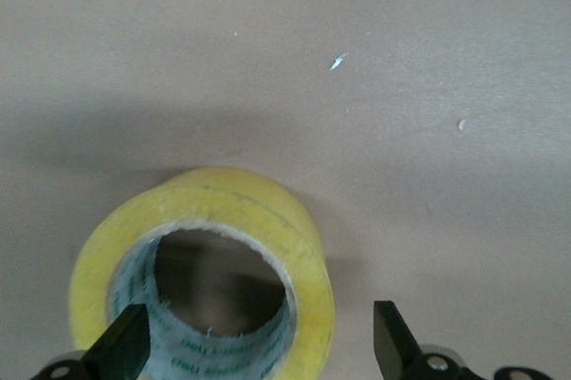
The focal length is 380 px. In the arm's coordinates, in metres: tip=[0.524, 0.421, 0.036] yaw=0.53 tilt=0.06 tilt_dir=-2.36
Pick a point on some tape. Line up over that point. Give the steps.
Tape: pixel (272, 365)
Where the gripper would land: (268, 277)
Gap right in the picture ≈ 0.005 m
Gap up in the picture ≈ -0.023 m
Picture right, in the arm's axes = (cos(yaw), sin(yaw)) = (cos(0.53), sin(0.53)) = (0.863, 0.506)
Picture up, in the arm's axes = (-sin(yaw), cos(yaw)) = (-0.506, 0.863)
Move = gap right × picture right + gap up × picture up = 0.005 × (0.863, 0.506) + (-0.023) × (-0.506, 0.863) = (0.016, -0.017) m
Target = tip + move = (0.524, 0.421) + (0.016, -0.017) = (0.540, 0.404) m
Length of the move = √(0.016² + (-0.017)²) = 0.023 m
Already lined up (within 0.02 m)? 0.023 ≥ 0.02, so no
